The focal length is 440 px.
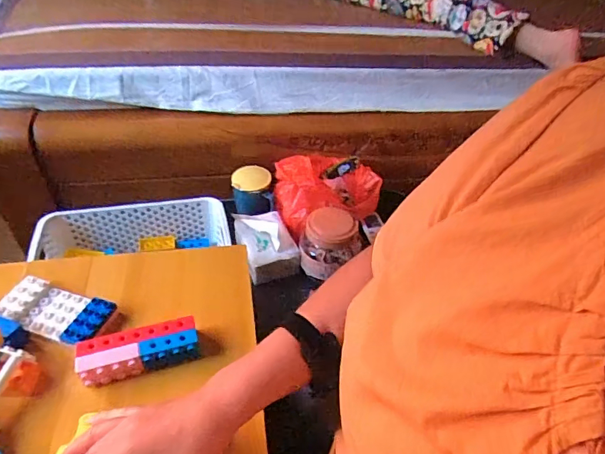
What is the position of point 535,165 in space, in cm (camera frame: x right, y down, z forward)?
(12.1, -3.2, 22.3)

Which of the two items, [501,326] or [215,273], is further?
[215,273]

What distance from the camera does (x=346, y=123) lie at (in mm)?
1008

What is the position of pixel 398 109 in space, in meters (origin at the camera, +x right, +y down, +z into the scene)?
(0.225, -0.272, 1.025)

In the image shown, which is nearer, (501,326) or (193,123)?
(501,326)

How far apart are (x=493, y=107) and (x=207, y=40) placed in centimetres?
69.2

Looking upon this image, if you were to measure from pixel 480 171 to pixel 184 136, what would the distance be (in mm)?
794

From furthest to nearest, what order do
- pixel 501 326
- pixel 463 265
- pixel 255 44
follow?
pixel 255 44 → pixel 463 265 → pixel 501 326

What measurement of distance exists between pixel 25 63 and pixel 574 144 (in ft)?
3.258

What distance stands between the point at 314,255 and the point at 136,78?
1.634 ft

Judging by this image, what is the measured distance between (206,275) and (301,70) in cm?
54.0

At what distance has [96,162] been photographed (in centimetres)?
96.4

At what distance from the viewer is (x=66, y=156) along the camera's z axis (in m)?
0.952

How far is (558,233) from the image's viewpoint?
204 millimetres

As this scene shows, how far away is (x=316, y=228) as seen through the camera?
800 millimetres

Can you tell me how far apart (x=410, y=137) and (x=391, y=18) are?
15.69 inches

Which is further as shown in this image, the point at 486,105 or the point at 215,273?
the point at 486,105

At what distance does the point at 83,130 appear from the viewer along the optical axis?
36.54 inches

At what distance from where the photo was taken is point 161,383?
1.702 ft

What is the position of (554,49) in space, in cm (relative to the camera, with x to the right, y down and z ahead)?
(61.0, -43.1, 104.9)

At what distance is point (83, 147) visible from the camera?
37.02 inches

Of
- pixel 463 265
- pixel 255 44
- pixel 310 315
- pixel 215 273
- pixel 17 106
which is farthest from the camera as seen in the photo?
pixel 255 44

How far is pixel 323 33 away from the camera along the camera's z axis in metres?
1.057
